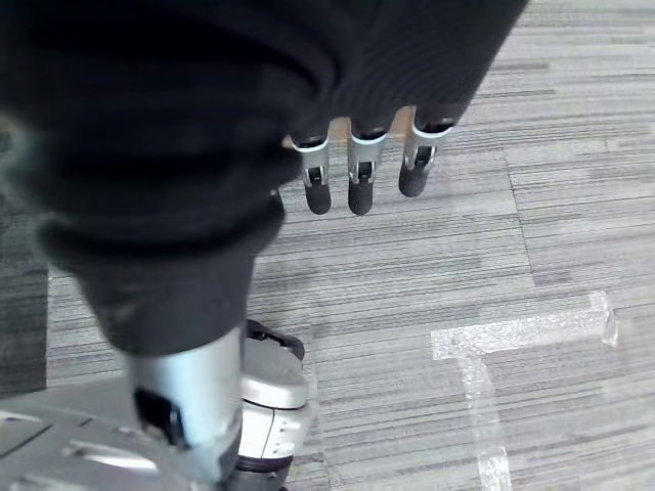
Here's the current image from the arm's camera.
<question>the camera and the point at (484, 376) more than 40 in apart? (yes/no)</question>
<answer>no</answer>
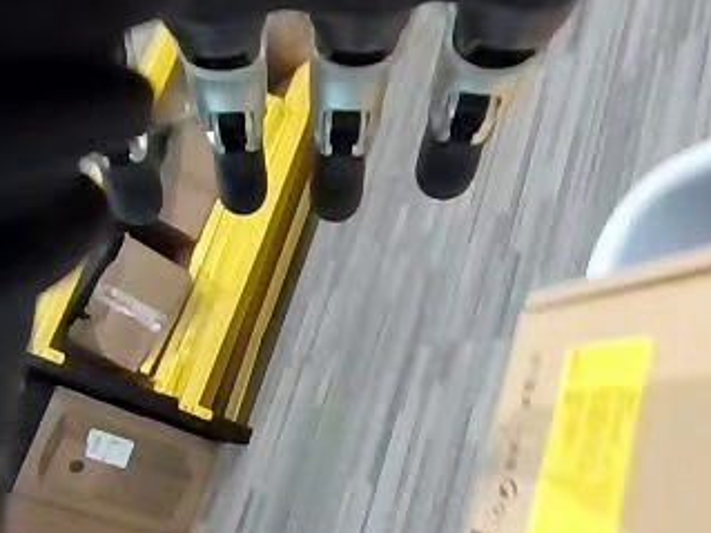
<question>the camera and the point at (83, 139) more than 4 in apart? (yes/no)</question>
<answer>no</answer>
